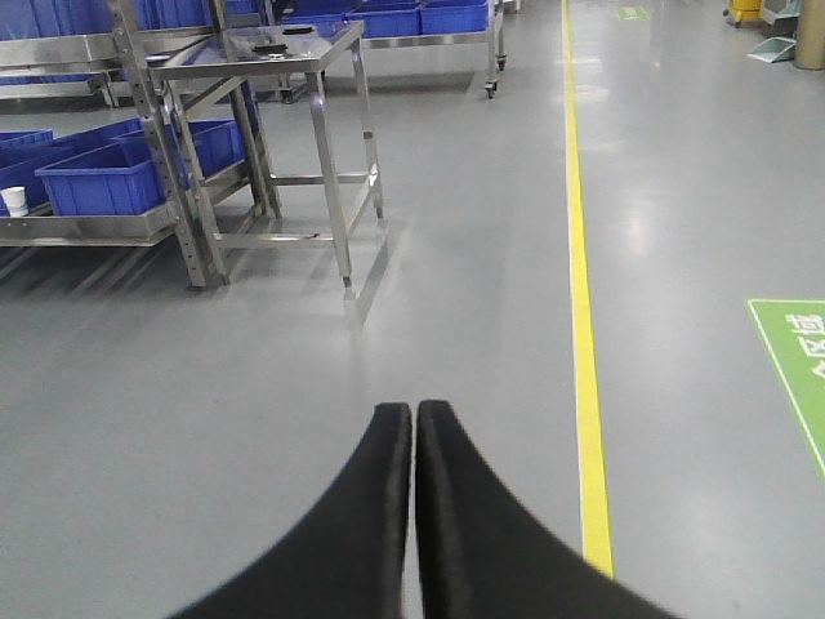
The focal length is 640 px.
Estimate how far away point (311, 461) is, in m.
1.537
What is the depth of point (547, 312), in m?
1.986
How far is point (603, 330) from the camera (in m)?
1.883
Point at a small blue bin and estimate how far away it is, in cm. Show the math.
Position in the image: (105, 181)
Edge pixels: (52, 204), (154, 168)
Span in pixels = √((154 - 52)² + (204 - 168)²) = 108 px
True span ≈ 35.5 cm
Depth = focal length · true span / span in pixels = 640 · 35.5 / 108 = 210.4 cm
